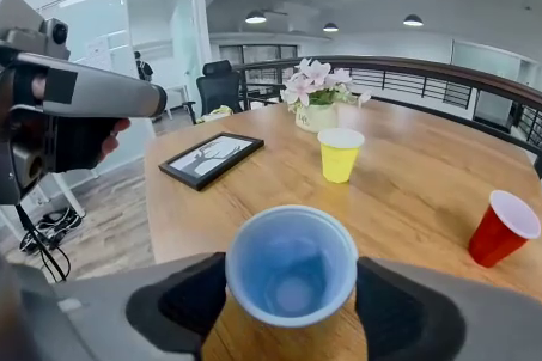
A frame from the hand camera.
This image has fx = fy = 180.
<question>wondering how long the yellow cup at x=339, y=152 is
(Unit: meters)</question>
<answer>I'd say 0.093 meters.</answer>
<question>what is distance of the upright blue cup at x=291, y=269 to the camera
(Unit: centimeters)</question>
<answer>Maybe 11.0 centimeters.</answer>
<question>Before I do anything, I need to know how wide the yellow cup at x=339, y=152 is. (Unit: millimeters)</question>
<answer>Maybe 58 millimeters.</answer>
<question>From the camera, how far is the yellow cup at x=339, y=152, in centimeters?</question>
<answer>26.9 centimeters, roughly.</answer>
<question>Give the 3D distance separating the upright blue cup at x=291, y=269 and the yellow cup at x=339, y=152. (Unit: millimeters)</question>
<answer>The distance is about 198 millimeters.</answer>
